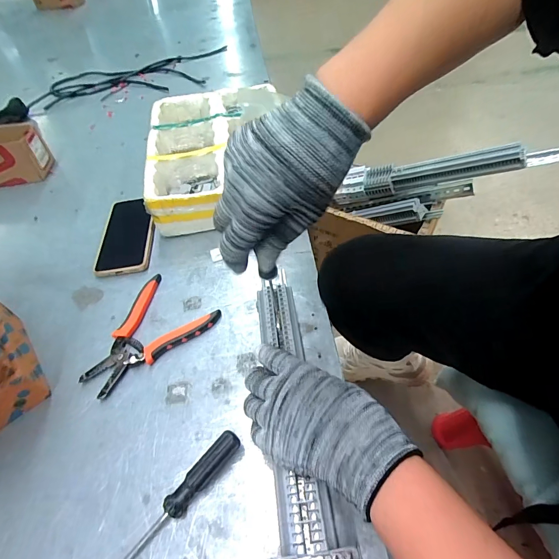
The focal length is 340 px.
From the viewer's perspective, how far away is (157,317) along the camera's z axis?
17.57 inches

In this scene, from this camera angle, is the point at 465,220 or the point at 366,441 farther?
the point at 465,220

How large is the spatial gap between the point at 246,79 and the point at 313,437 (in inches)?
37.33

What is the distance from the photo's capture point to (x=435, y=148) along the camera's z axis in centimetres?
151.0

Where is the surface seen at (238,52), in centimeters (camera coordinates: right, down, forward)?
(-12.9, -71.1, 107.6)

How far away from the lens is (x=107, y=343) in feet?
1.391

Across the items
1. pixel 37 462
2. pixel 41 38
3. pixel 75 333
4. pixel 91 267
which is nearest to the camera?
pixel 37 462

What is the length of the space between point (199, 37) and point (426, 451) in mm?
1387

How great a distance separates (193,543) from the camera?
0.297 m

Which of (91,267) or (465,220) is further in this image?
(465,220)

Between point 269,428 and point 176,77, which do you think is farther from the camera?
point 176,77

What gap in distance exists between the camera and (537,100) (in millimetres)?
1345

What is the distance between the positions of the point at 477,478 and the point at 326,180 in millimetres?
736

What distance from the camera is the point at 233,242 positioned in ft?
0.809

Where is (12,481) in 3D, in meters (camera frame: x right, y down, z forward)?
(-0.261, 0.197, 0.335)

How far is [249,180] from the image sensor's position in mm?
228

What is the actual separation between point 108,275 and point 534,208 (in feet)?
4.232

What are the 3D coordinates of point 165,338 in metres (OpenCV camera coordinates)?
(-0.137, 0.071, 0.412)

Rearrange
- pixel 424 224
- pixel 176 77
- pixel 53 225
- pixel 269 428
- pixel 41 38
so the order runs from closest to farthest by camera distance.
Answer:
pixel 269 428, pixel 53 225, pixel 424 224, pixel 176 77, pixel 41 38

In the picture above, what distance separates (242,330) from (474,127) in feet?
4.918

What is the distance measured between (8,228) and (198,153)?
351 millimetres

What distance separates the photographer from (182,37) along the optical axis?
1183mm

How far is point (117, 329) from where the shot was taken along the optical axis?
43.3 cm
